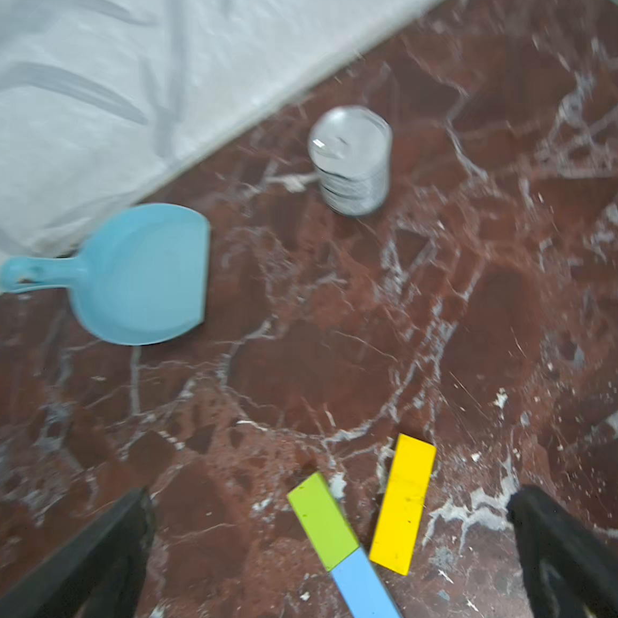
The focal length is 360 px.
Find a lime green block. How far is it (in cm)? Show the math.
Location: (332, 538)
Endpoints: (305, 531), (341, 511)
Size in pixels = sqrt((341 - 305)^2 + (531 - 511)^2) = 41 px
Actual size ≈ 3.2 cm
Distance from the camera = focal length * actual size / size in pixels = 360 * 3.2 / 41 = 28.1 cm
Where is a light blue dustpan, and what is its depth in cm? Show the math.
Location: (133, 280)
Endpoints: (95, 233), (141, 344)
Size in pixels = sqrt((141 - 95)^2 + (344 - 233)^2) = 120 px
Actual size ≈ 13.1 cm
Distance from the camera = focal length * actual size / size in pixels = 360 * 13.1 / 120 = 39.3 cm
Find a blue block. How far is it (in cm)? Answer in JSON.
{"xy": [361, 591], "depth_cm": 26.8}
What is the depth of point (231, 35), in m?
0.393
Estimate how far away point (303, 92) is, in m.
0.446
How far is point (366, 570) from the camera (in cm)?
27.2
